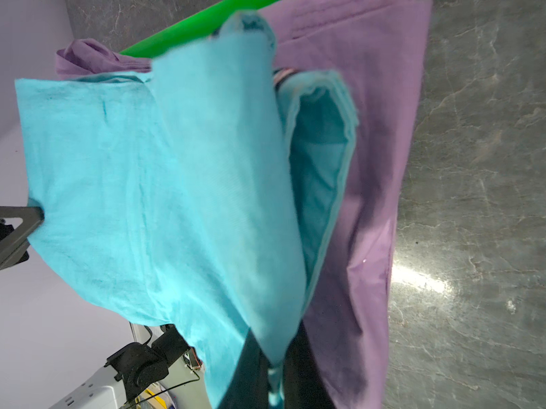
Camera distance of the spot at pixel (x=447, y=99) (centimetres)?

18.3 centimetres

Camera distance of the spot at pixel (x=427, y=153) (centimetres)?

20.0 centimetres

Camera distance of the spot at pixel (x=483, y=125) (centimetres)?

17.7 centimetres

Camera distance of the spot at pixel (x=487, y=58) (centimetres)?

16.6 centimetres

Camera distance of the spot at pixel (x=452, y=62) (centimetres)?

17.6 centimetres

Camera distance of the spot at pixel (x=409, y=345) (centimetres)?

25.5 centimetres

